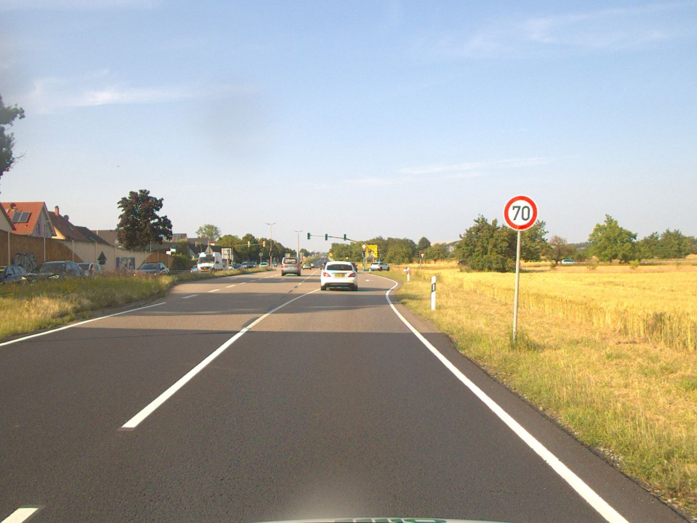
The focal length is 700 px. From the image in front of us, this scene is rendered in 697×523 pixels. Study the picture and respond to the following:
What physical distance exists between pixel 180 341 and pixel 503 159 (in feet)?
21.9

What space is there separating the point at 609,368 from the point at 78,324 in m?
11.1

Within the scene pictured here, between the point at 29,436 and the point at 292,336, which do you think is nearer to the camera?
the point at 29,436

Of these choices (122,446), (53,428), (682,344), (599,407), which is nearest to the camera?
(122,446)

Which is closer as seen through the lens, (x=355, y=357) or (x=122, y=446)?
(x=122, y=446)

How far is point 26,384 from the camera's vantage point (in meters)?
8.55

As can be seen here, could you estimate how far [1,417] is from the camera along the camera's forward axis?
6794mm

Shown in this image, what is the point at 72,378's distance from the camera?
8905 mm

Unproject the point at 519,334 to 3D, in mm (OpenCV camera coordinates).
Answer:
(3505, 1427, 14359)

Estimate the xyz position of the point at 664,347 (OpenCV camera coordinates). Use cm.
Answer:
(616, 159, 1370)

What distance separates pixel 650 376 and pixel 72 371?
25.2 ft

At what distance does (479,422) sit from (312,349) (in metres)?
5.55

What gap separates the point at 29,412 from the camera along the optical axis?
7.01 metres

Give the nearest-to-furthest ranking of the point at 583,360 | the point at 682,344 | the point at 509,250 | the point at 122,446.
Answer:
1. the point at 122,446
2. the point at 583,360
3. the point at 682,344
4. the point at 509,250

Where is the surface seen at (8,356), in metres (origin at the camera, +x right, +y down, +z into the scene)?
(-5.26, 1.40, 10.93)

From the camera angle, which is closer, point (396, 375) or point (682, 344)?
point (396, 375)

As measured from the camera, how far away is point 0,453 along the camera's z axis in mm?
5508

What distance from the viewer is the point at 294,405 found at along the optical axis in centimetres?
751

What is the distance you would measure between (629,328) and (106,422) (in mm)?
12516

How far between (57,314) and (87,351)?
4.82 metres

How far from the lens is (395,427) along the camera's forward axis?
650 cm

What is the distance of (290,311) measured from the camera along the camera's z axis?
69.5ft

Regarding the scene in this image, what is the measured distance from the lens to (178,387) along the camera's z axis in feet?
27.5
